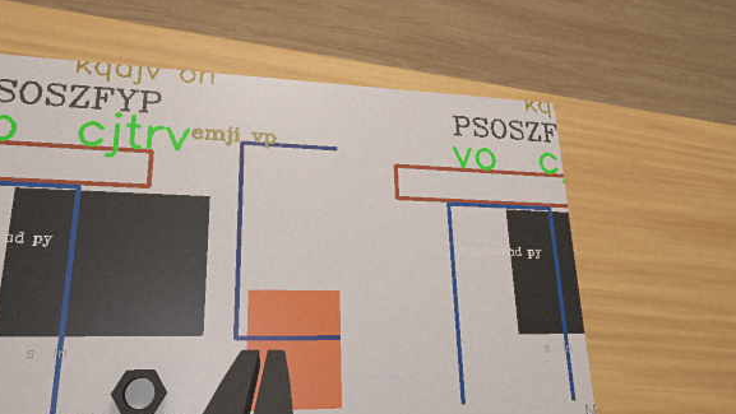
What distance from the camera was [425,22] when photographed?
4.348 feet

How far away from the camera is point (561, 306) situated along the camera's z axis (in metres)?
0.272

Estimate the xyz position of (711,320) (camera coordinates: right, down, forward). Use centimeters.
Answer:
(16.2, 5.3, 29.1)

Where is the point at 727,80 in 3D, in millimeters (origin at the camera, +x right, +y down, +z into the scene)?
(871, -306, 1492)

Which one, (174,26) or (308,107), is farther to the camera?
(174,26)

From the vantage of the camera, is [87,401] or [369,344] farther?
[369,344]

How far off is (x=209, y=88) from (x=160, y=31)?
0.035 metres

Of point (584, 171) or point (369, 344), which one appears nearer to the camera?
point (369, 344)

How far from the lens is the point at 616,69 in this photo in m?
1.418

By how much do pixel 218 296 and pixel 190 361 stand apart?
0.086 ft

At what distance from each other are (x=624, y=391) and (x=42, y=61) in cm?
28.3

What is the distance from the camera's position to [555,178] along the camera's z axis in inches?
11.46

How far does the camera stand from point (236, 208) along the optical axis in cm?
24.9

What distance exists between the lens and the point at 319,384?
237 mm

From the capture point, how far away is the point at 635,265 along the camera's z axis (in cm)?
29.0

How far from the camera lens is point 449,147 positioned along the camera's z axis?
0.282 meters

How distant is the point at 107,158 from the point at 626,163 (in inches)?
9.49
